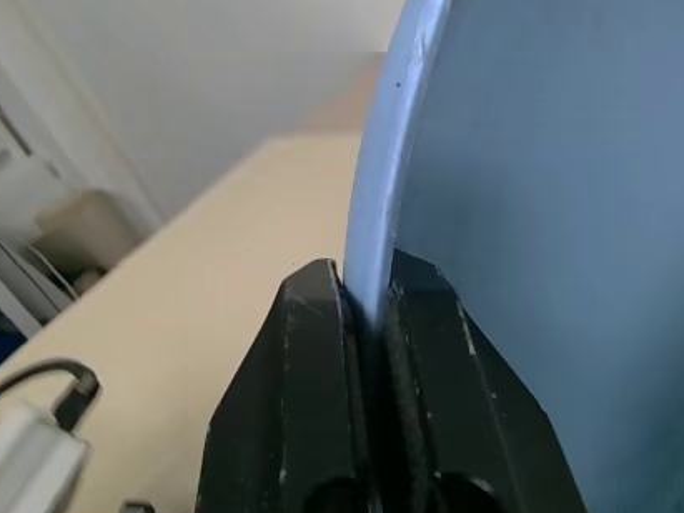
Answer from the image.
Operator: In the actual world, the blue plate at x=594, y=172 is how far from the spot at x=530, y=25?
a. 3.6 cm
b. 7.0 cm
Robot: a.
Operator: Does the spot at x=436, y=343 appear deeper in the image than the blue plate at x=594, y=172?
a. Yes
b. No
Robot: b.
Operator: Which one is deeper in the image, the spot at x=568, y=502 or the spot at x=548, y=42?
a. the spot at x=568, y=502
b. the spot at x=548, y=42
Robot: b.
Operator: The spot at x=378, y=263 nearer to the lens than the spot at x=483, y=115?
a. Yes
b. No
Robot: a.
